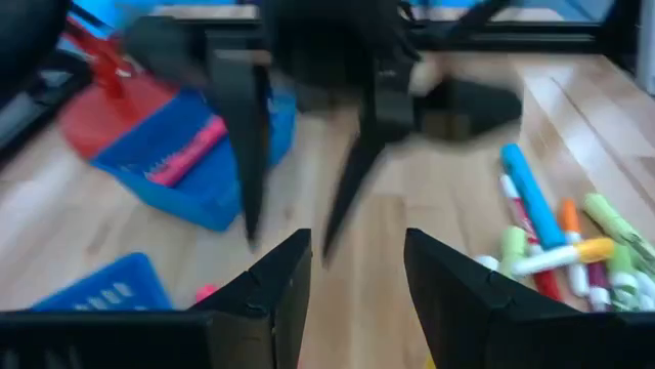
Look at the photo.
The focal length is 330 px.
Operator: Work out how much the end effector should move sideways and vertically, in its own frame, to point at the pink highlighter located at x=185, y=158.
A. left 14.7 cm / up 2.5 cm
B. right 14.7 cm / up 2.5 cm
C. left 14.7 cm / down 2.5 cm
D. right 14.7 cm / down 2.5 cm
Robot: C. left 14.7 cm / down 2.5 cm
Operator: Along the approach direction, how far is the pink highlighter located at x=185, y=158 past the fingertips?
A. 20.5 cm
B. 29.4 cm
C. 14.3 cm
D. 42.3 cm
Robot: A. 20.5 cm
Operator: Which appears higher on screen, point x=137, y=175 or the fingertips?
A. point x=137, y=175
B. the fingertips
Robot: A. point x=137, y=175
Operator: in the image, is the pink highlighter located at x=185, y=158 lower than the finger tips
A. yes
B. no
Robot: B. no
